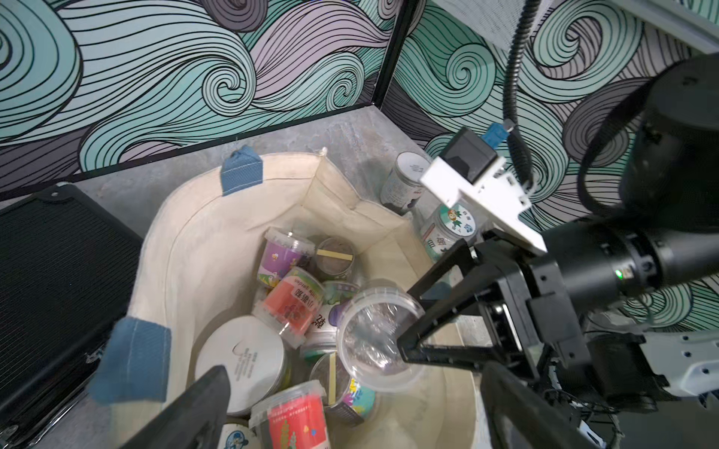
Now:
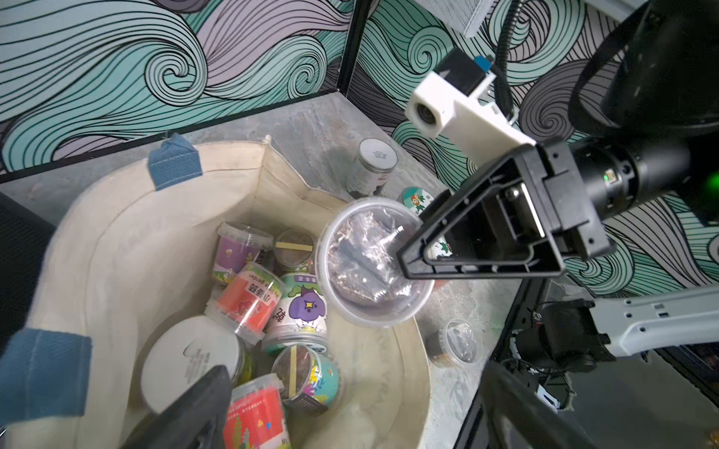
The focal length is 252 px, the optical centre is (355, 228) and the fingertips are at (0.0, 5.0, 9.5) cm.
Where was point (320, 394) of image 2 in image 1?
[358, 405]
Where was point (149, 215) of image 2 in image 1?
[214, 218]
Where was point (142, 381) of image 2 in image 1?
[195, 375]
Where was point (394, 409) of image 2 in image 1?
[436, 429]
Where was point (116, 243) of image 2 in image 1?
[186, 243]
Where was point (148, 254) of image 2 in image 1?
[208, 254]
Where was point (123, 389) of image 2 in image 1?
[183, 380]
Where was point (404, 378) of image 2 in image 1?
[447, 396]
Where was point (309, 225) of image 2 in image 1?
[351, 234]
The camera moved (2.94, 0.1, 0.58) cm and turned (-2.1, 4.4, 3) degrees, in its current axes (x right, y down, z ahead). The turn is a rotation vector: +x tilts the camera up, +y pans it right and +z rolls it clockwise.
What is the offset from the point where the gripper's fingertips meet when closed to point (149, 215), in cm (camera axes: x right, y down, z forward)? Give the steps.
Same point in image 1: (214, 218)
Lens distortion: small
Corrected for the turn = (214, 218) rotated by (2.1, -4.4, -3) degrees = (187, 216)
Disparity in x = 187 − 149 = 38 px
Pixels from centre = 187 − 355 = -168 px
Depth = (focal length × move right − pixels from centre × move ahead) ÷ disparity = (252 × 2.94 − (-168) × 0.58) ÷ 38 = (740.88 − (-97.44)) ÷ 38 = 838.32 ÷ 38 = 22.1 cm
Right of the camera = (x − centre x) × depth ÷ focal length = (149 − 355) × 22.1 ÷ 252 = -18.1 cm
Down from the camera = (y − centre y) × depth ÷ focal length = (215 − 228) × 22.1 ÷ 252 = -1.1 cm
Offset = (right, down, depth) − fingertips = (-18.1, -1.1, 22.1) − (0.0, 5.0, 9.5) = (-18.1, -6.1, 12.6) cm
Between the fingers? no
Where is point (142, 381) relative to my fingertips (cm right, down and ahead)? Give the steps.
Same point in image 1: (195, 375)
Lens distortion: small
Corrected for the turn = (195, 375) rotated by (2.1, -4.4, -3) degrees = (178, 379)
Disparity in x = 178 − 142 = 36 px
Pixels from centre = 178 − 355 = -177 px
Depth = (focal length × move right − pixels from centre × move ahead) ÷ disparity = (252 × 2.94 − (-177) × 0.58) ÷ 36 = (740.88 − (-102.66)) ÷ 36 = 843.54 ÷ 36 = 23.4 cm
Right of the camera ≈ -19.9 cm
Down from the camera ≈ 13.3 cm
Offset = (right, down, depth) − fingertips = (-19.9, 13.3, 23.4) − (0.0, 5.0, 9.5) = (-19.9, 8.3, 13.9) cm
Between the fingers? no
